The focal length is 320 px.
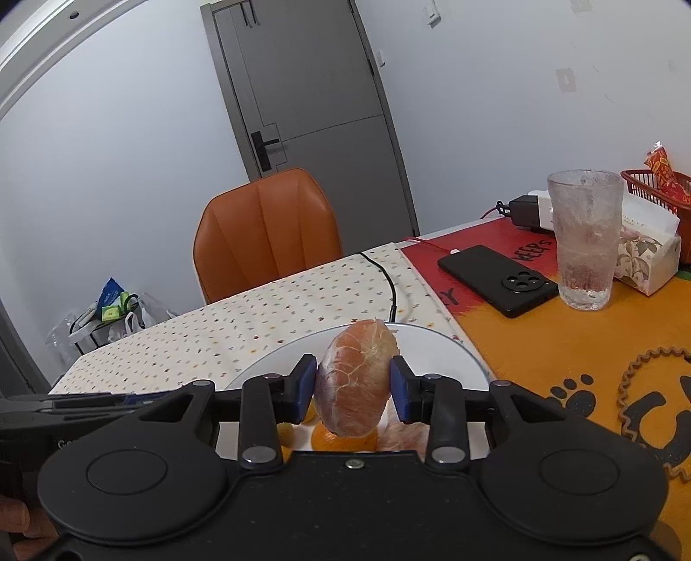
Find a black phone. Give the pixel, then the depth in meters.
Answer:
[497,276], 0.340 meters

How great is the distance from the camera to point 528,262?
14.43 inches

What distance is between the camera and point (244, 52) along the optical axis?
138.4 cm

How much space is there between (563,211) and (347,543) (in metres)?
0.287

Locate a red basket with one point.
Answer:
[648,181]

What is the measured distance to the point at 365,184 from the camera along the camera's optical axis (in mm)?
1824

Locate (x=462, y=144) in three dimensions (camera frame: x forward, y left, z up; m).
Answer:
(1.063, -0.394, 0.518)

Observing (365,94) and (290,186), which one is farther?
(365,94)

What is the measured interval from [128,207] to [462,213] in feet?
6.137

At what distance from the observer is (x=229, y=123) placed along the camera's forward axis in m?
1.548

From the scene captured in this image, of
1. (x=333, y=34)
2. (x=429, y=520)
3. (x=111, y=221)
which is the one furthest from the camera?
(x=111, y=221)

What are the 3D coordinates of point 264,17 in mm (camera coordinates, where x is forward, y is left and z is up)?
(1312, 523, 1535)

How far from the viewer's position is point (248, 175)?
1675 millimetres

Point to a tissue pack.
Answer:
[644, 255]

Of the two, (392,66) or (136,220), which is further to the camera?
(136,220)

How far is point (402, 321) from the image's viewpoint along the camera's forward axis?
1.079 ft

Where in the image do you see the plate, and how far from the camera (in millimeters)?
[432,341], 231 millimeters

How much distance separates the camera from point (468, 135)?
3.271ft

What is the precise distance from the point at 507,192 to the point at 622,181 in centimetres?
79.2

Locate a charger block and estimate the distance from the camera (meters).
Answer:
[529,212], 0.416 meters

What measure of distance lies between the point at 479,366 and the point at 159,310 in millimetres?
1902

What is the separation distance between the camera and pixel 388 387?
0.409 feet

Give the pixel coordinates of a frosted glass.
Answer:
[585, 242]
